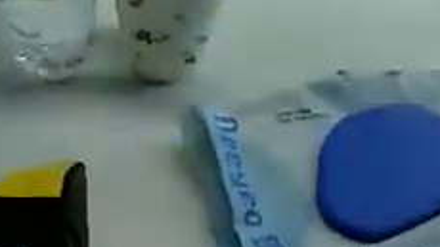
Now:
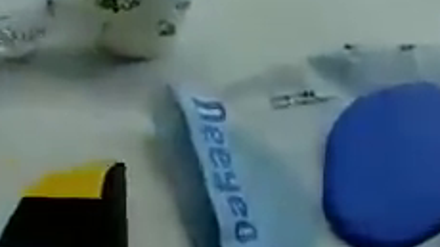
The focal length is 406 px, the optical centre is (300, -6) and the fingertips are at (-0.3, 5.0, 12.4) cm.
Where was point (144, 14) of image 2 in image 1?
[171, 46]
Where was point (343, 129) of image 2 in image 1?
[334, 140]
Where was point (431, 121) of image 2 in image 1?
[412, 135]
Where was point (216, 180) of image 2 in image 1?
[231, 178]
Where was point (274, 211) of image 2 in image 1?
[276, 204]
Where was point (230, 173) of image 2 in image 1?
[241, 173]
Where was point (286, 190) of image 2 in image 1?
[285, 188]
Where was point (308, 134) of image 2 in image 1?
[305, 144]
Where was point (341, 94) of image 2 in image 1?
[333, 112]
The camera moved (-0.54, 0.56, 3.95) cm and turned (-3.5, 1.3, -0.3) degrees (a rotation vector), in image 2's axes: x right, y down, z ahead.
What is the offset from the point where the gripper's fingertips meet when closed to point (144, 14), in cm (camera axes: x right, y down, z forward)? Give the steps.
Match in image 1: (171, 46)
Lens distortion: too large to triangulate
Estimated depth ≈ 15.6 cm
Right of the camera ≈ -6.3 cm
Down from the camera ≈ 0.8 cm
Offset = (right, down, depth) - fingertips = (-6.3, 0.8, 15.6) - (-0.3, 5.0, 12.4) = (-6.0, -4.2, 3.2) cm
Would closing now pinch that exact spot? no
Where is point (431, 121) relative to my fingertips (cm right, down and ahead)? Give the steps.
Match in image 1: (412, 135)
Lens distortion: significant, but it mostly cancels in the depth
Without the rotation = (412, 135) rotated by (3.5, -1.3, 0.3) degrees = (399, 108)
Parallax in x = 399 - 431 = -32 px
Pixels from centre = 399 - 300 = 99 px
Depth = (focal length * move right - pixels from centre * move ahead) / parallax = (406 * (-0.54) - 99 * 3.95) / (-32) = (-219.24 - 391.05) / (-32) = -610.29 / (-32) = 19.1 cm
Right of the camera ≈ 6.6 cm
Down from the camera ≈ 6.4 cm
Offset = (right, down, depth) - fingertips = (6.6, 6.4, 19.1) - (-0.3, 5.0, 12.4) = (6.9, 1.4, 6.7) cm
Would closing now pinch that exact spot? no
